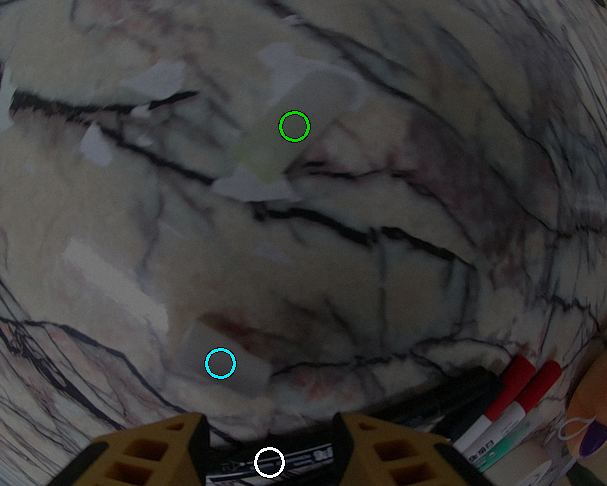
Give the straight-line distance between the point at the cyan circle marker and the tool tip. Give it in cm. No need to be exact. 3 centimeters in a straight line.
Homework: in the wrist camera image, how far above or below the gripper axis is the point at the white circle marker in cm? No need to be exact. Jog 5 centimeters down.
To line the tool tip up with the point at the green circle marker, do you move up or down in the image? Up, as the camera sees it.
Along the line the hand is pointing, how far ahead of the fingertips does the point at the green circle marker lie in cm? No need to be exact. It's 4 centimeters.
